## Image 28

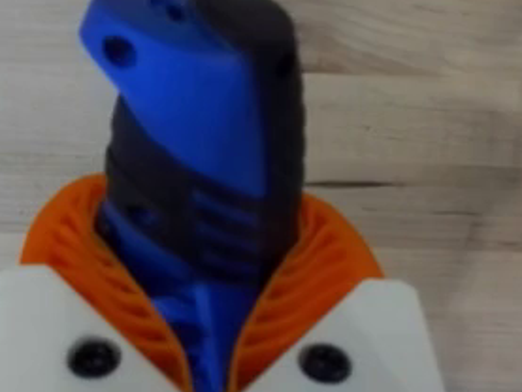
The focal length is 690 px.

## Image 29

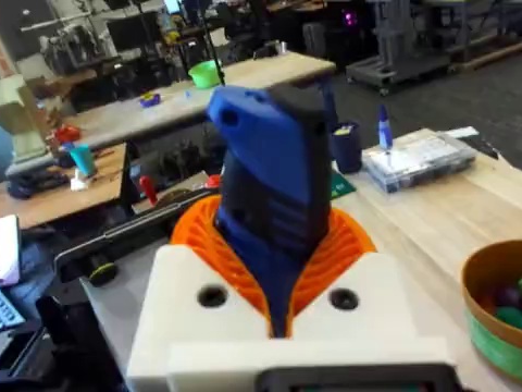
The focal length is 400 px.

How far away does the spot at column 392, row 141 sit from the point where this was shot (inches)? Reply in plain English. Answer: 36.1 inches.
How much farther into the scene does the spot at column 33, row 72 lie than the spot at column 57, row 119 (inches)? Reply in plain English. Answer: About 82.6 inches further away.
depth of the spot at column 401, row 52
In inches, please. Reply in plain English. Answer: Maybe 159.1 inches.
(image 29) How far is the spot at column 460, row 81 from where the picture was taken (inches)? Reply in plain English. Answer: 144.3 inches or so.
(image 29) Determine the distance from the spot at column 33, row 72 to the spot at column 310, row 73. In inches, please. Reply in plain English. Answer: My estimate is 153.2 inches.
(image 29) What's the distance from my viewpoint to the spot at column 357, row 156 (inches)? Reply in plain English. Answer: The camera is 34.2 inches from the spot at column 357, row 156.
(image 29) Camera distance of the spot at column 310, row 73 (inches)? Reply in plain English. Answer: Depth: 88.9 inches.
